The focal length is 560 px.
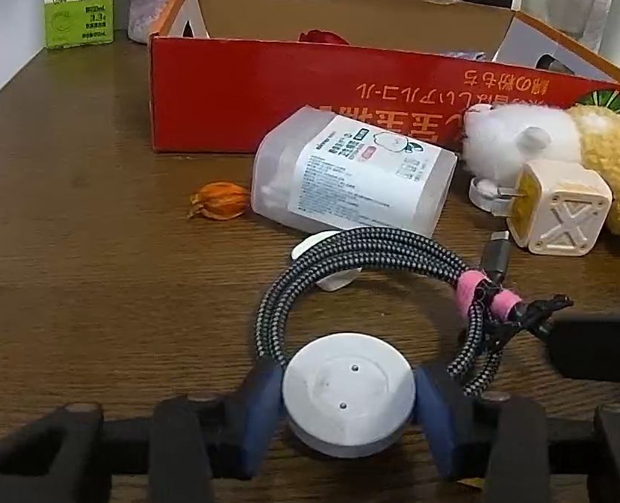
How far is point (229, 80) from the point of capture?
0.30 meters

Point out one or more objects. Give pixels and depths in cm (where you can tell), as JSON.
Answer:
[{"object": "coiled braided cable", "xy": [379, 275]}, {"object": "cream cube plug", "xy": [562, 215], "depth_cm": 25.8}, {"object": "red cardboard box", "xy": [357, 99], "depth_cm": 31.5}, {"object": "plush toy", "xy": [591, 155], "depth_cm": 28.5}, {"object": "white round charger puck", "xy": [349, 394], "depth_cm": 16.2}, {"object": "clear plastic bottle", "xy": [353, 181]}]

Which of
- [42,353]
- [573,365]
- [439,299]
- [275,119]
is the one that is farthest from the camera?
[275,119]

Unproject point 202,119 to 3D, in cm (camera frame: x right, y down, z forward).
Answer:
(-6.3, -7.6, 31.3)

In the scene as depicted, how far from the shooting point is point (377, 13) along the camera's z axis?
0.50 m

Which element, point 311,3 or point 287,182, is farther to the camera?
point 311,3

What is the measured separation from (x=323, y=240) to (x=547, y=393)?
0.359 ft

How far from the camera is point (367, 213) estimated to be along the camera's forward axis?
0.784 feet

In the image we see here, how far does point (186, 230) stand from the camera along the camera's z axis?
26.5cm

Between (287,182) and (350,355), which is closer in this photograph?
(350,355)

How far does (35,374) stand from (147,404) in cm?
4.6

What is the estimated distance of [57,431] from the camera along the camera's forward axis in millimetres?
88

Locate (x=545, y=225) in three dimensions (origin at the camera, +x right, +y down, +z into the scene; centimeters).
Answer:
(11.8, -1.3, 26.2)

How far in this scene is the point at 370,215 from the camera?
0.782 ft

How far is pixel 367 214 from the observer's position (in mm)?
239

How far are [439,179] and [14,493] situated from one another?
8.42 inches

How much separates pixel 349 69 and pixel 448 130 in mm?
77

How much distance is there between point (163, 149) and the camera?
0.32m
